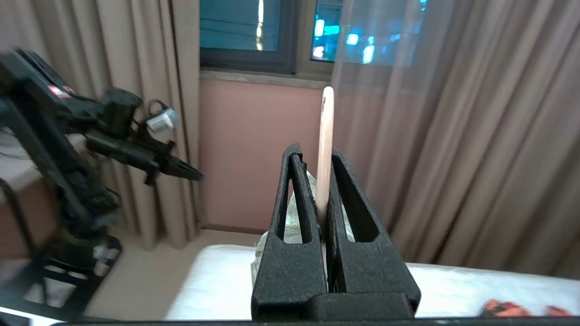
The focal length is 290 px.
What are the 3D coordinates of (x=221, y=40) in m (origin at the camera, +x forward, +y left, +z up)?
(1.536, 0.361, 0.654)

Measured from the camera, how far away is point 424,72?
56.26 inches

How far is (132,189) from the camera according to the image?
1639mm

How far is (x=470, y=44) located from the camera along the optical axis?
4.435 ft

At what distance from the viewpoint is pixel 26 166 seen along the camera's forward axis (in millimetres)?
1135

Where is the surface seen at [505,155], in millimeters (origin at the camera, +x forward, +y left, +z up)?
(1526, -1135, 48)

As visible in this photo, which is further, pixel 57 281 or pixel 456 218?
pixel 456 218

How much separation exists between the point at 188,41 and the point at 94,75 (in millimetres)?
475

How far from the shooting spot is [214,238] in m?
1.934

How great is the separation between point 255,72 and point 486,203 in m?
1.476

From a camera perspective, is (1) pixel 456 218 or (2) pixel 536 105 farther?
(1) pixel 456 218

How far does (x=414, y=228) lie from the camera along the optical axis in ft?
5.749

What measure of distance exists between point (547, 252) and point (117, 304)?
240.2 centimetres

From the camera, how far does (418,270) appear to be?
1.072m

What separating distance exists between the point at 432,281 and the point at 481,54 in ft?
3.385

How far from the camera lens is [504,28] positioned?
1316 millimetres

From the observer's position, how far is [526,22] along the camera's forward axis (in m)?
1.268

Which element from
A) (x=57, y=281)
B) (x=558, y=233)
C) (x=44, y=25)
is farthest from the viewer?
(x=558, y=233)

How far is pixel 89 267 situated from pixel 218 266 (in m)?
0.428

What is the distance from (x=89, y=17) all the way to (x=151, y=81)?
1.152ft

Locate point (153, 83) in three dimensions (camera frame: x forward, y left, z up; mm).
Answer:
(1357, 636, 374)

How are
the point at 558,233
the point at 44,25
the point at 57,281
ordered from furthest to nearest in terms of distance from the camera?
1. the point at 558,233
2. the point at 44,25
3. the point at 57,281
